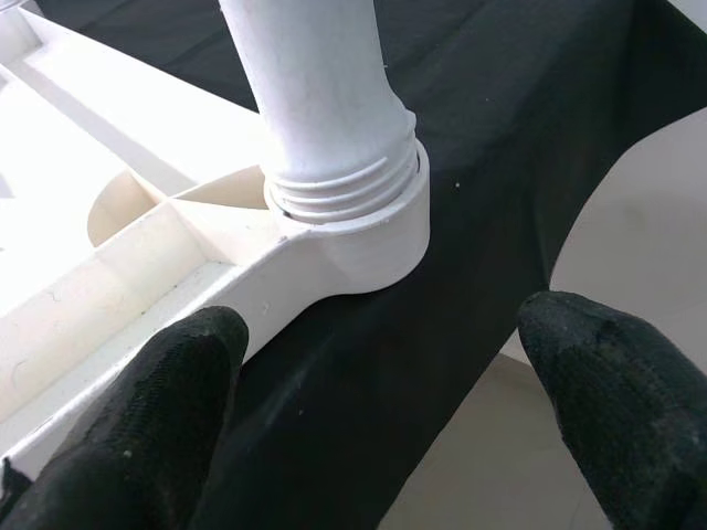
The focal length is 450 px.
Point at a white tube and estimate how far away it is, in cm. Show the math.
Pixel: (339, 160)
Edges: (263, 115), (387, 84)
Size in the image = sqrt((387 - 263)**2 + (115 - 84)**2) = 128 px
Physical size ~ 4.0 cm
Distance = focal length * physical size / size in the image = 450 * 4.0 / 128 = 14.1 cm
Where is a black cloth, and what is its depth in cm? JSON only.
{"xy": [528, 93], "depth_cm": 24.6}
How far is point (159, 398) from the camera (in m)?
0.068
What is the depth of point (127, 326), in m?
0.199
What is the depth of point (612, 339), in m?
0.074
